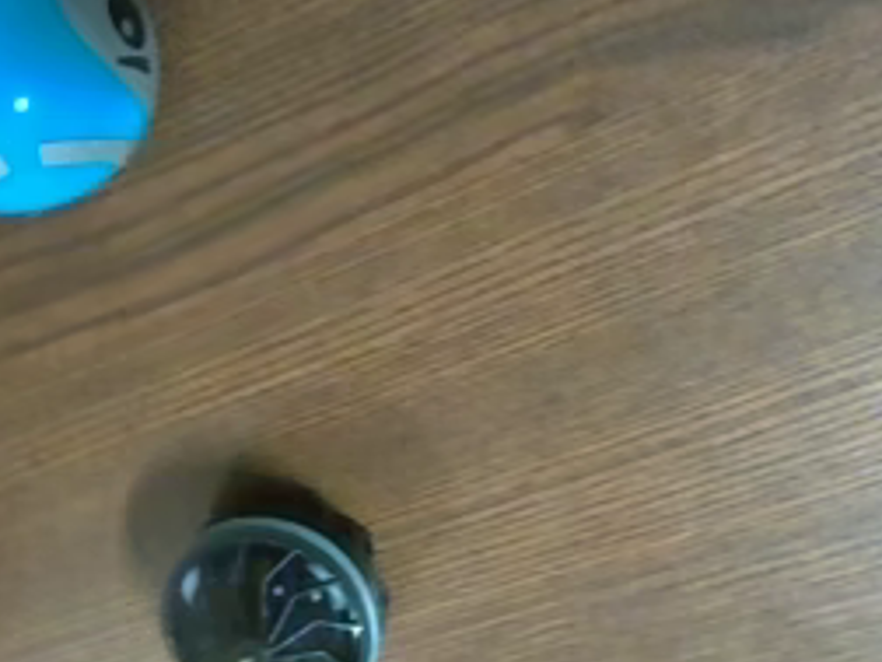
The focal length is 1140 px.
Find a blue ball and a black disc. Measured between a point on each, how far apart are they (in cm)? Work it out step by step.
Blue ball: at (5, 26), depth ≈ 20.6 cm
Black disc: at (274, 604), depth ≈ 25.9 cm
Difference across the image ≈ 12.7 cm
Depth difference = 25.9 - 20.6 = 5.3 cm
Straight-line distance = √(difference across the image² + depth difference²) = √(12.7² + 5.3²) = 13.8 cm
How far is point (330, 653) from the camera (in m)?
0.259
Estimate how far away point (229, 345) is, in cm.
27.2
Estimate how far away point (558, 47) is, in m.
0.240
